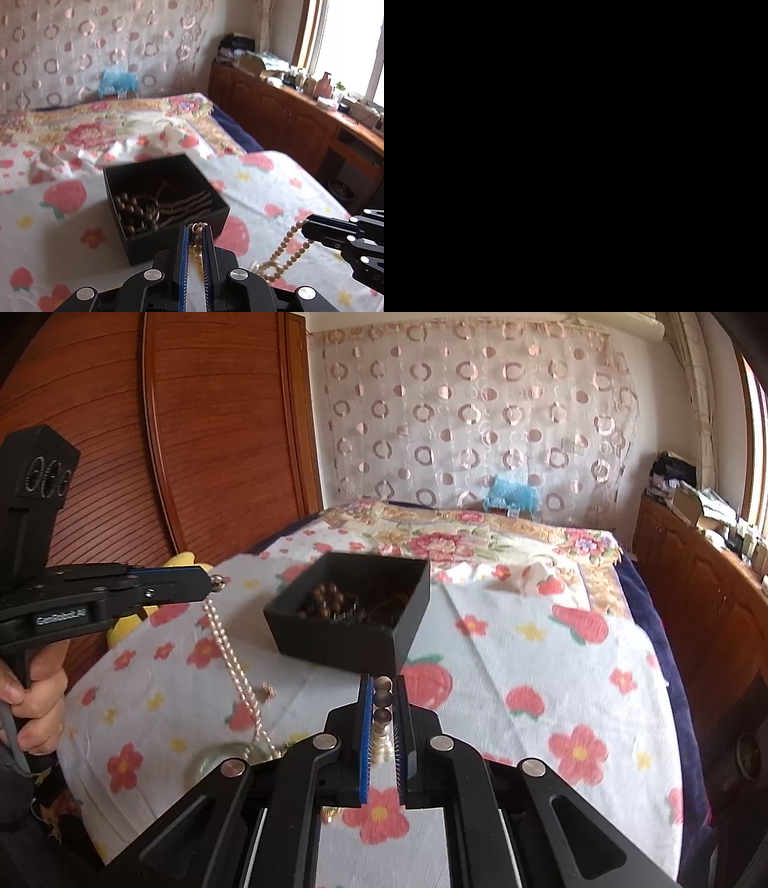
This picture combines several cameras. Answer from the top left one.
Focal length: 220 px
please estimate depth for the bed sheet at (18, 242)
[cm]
21.1 cm
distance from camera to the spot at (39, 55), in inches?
56.0 in
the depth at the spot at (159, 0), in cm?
162.9 cm
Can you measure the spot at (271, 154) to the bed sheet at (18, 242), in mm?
529 mm
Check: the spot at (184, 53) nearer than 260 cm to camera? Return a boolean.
True
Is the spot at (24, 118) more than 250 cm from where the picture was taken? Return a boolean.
False
